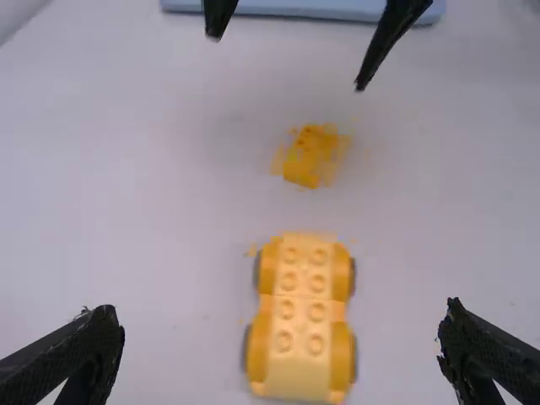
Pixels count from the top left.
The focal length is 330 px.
Right now, the chassis is 80mm from the gripper tips.
